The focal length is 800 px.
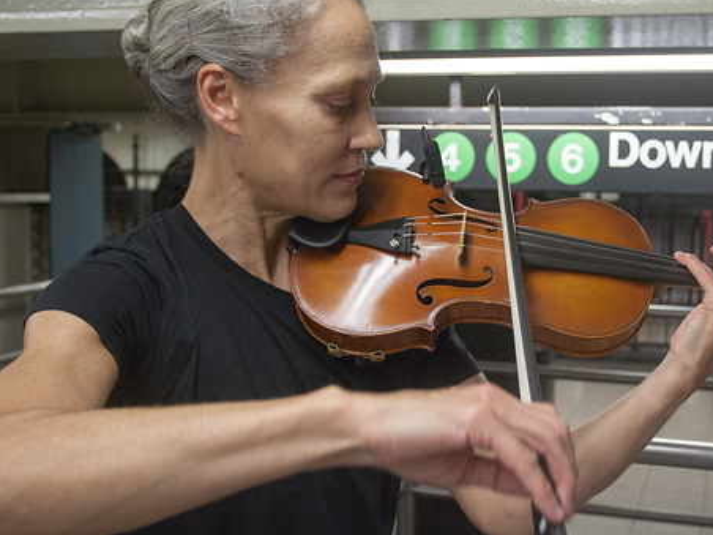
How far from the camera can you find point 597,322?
117cm

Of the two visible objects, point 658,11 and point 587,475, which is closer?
point 587,475

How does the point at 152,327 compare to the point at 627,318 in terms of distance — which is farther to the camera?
the point at 627,318

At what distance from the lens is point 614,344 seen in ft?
3.90

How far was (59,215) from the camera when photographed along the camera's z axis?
5346 millimetres

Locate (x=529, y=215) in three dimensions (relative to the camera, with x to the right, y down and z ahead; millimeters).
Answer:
(290, -87, 1312)

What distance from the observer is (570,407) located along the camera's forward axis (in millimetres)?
6482

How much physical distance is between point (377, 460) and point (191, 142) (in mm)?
584

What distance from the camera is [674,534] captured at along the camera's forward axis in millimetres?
3890

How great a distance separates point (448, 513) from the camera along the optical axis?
3385 millimetres

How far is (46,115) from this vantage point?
5.00m

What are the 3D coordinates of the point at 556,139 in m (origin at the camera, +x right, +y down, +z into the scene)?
(0.68, -0.43, 2.64)

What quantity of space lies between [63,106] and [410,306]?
444 cm

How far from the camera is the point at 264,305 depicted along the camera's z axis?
1.00 m

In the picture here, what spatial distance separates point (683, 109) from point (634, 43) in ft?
1.49

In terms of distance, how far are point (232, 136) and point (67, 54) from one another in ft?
6.55

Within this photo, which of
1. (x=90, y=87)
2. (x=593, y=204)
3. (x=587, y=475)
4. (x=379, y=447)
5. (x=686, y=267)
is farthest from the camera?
(x=90, y=87)

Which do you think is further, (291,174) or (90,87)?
(90,87)

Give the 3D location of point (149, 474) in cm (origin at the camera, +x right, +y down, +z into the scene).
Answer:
(-15, 16, 64)

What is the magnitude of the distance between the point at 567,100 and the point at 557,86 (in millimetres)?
101

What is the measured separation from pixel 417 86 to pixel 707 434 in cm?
322

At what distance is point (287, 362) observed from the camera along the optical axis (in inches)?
38.3

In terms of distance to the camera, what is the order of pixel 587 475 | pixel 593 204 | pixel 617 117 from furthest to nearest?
1. pixel 617 117
2. pixel 593 204
3. pixel 587 475
